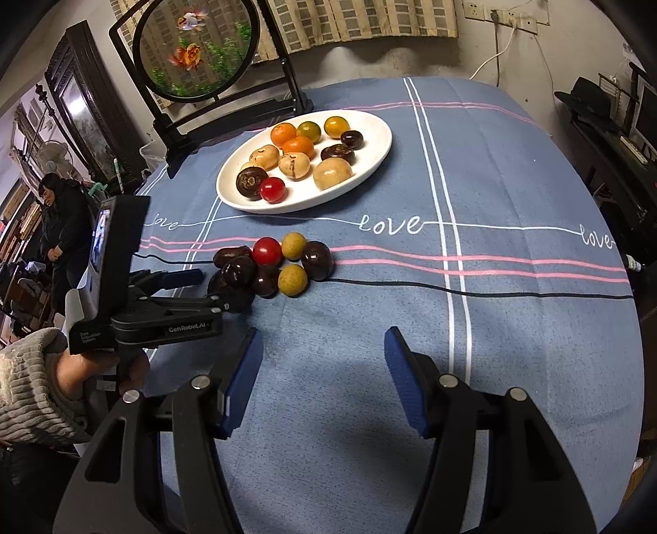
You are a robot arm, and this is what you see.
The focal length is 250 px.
the location of the smaller glossy dark fruit near (315, 258) relative to the yellow fruit near (292, 279), in camera left/right, up/down, forward/back: 0.020 meters to the right, 0.018 meters up and 0.001 meters forward
In the camera's frame, moving the yellow fruit near (292, 279) to where the red tomato near (267, 253) is takes 0.028 meters to the left, 0.024 meters up and 0.025 meters forward.
